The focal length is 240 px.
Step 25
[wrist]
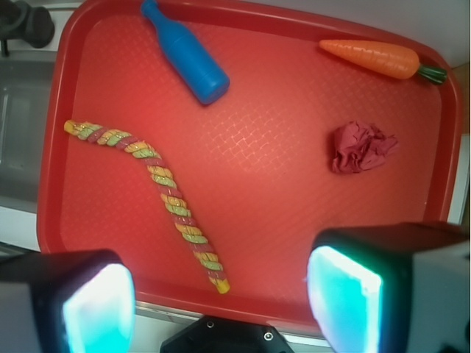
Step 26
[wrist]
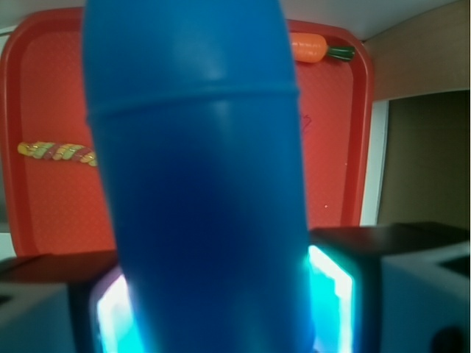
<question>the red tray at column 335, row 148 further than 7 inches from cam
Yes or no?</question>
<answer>yes</answer>
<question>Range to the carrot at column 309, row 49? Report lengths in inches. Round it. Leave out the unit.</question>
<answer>10</answer>
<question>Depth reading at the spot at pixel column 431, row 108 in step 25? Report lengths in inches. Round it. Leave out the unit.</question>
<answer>9</answer>
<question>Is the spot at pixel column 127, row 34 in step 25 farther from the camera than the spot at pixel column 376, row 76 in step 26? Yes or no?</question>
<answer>no</answer>
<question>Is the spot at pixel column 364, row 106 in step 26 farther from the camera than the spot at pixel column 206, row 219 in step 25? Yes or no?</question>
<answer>yes</answer>
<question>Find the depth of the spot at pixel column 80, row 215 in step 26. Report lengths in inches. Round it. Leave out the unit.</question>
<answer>10</answer>
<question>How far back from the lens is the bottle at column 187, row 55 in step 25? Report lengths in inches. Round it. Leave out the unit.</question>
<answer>8</answer>
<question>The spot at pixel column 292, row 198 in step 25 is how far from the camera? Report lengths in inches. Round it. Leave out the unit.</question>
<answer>9</answer>
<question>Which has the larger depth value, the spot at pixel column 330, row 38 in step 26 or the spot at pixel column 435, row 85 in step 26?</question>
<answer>spot at pixel column 330, row 38 in step 26</answer>
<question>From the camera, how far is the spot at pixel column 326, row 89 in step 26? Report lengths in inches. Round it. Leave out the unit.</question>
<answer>11</answer>
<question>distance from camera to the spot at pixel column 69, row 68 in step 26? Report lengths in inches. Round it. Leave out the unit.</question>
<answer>9</answer>
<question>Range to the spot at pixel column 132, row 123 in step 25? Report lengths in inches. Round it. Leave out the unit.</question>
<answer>9</answer>
